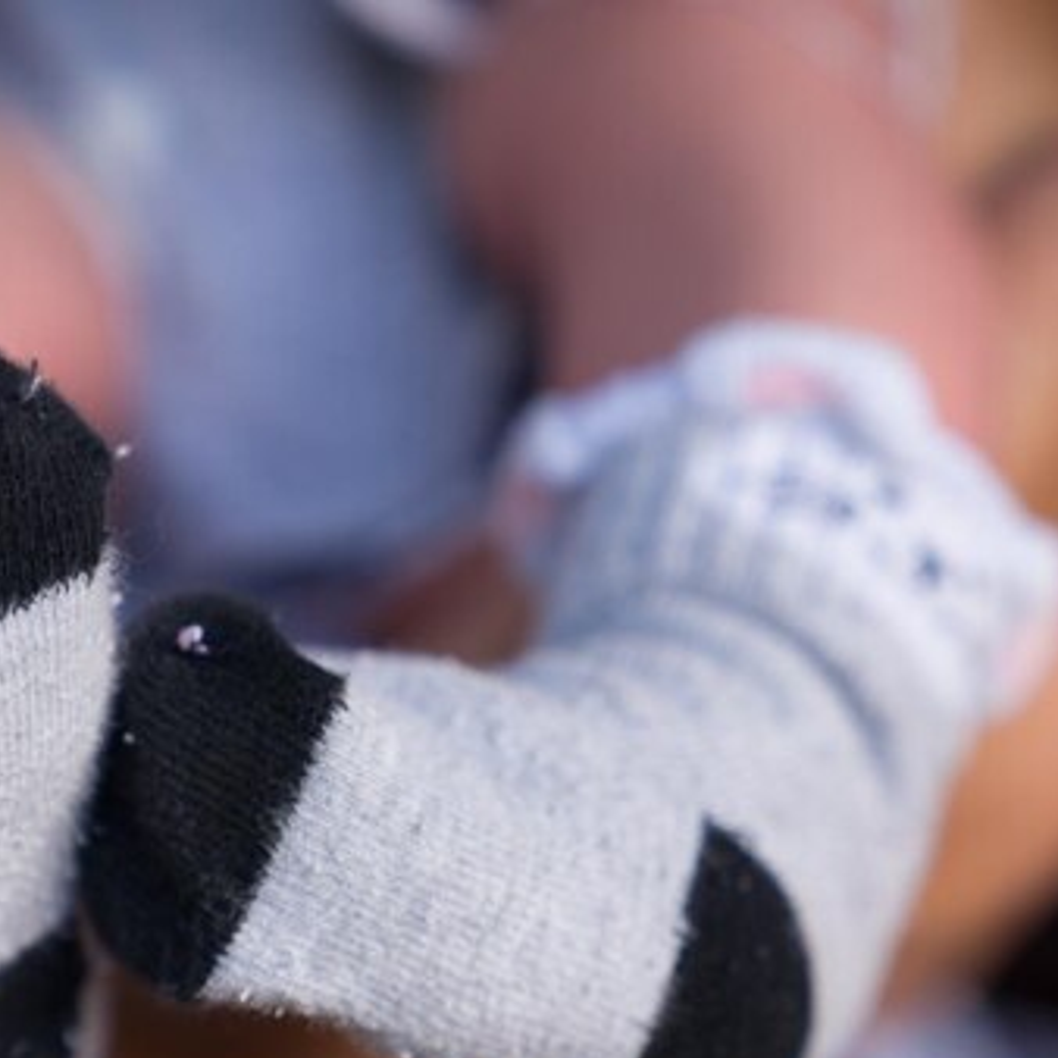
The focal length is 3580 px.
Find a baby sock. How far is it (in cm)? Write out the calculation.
Position in the image: (611, 759)
Endpoints: (170, 993), (1034, 524)
Apparent size = √((1034 − 170)² + (993 − 524)²) = 983 px
Physical size ≈ 8.6 cm
Distance = focal length × physical size / apparent size = 3580 × 8.6 / 983 = 31.3 cm
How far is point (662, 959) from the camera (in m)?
0.307
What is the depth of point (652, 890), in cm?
30.7
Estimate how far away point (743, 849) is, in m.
0.313
